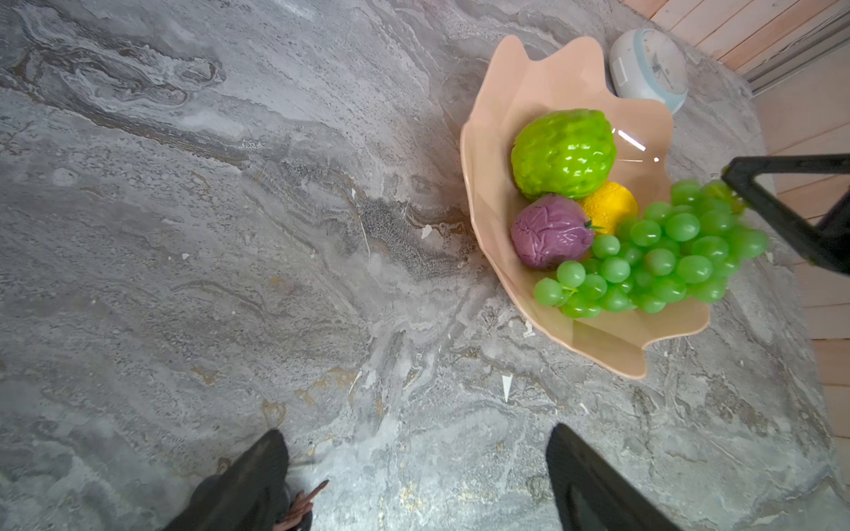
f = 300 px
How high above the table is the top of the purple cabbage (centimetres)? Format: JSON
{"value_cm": 6}

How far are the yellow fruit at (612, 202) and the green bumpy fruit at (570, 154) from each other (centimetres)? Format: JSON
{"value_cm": 6}

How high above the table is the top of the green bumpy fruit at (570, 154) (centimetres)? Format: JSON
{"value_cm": 8}

